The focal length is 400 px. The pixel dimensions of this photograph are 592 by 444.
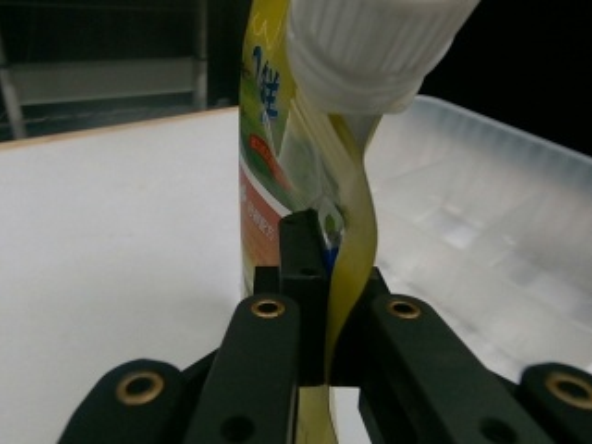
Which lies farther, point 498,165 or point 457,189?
point 457,189

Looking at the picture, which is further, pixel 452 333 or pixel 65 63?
pixel 65 63

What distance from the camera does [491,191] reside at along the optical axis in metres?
0.363

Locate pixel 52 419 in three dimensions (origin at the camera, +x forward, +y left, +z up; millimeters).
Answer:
(184, 117, -95)

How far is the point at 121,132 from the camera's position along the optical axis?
43.7 cm

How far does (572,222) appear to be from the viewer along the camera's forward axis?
32.6cm

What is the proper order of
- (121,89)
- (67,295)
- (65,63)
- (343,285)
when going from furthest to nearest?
(121,89) → (65,63) → (67,295) → (343,285)

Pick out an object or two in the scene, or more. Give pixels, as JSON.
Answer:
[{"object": "ribbed white cap", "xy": [369, 41]}]

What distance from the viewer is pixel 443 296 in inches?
11.28

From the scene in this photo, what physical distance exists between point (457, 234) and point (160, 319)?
0.269 meters

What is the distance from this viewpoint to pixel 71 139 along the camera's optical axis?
1.321 ft

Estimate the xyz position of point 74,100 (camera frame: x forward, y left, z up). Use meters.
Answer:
(1.470, 0.844, 0.464)

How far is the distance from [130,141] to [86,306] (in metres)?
0.234

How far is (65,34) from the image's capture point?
1.348 meters

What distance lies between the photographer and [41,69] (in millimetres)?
1345

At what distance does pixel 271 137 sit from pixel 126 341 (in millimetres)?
163

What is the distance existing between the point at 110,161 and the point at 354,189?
0.360 m

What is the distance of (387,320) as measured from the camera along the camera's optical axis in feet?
0.229
